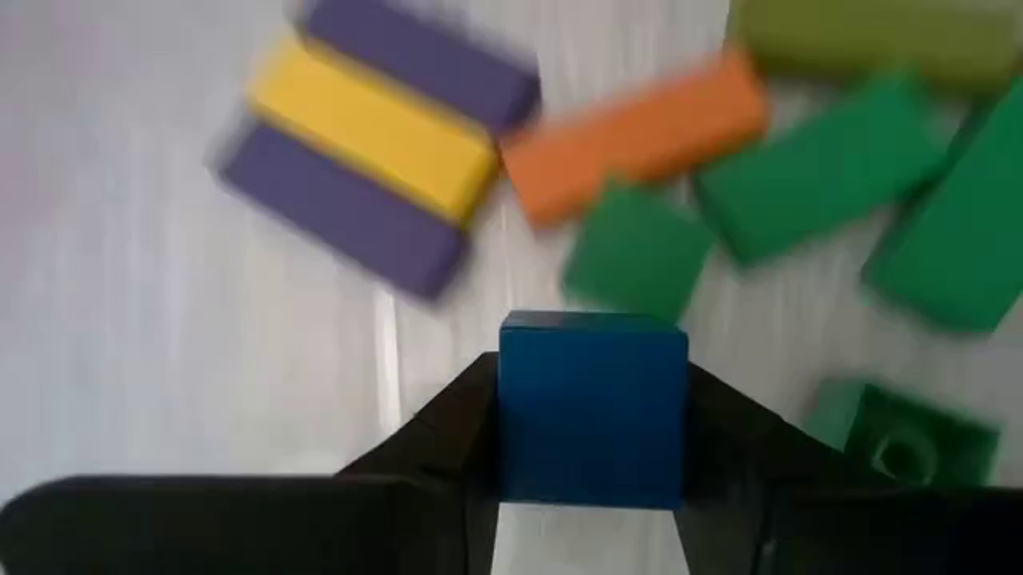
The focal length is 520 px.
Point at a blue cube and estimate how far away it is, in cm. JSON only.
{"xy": [592, 376], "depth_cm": 8.2}
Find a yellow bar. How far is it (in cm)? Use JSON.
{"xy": [395, 136], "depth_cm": 14.9}
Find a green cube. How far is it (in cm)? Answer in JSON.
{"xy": [644, 245], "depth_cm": 12.3}
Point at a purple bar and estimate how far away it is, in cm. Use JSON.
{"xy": [392, 237], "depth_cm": 14.5}
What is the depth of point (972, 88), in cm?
13.9
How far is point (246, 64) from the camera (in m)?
0.17
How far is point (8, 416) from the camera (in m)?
0.17
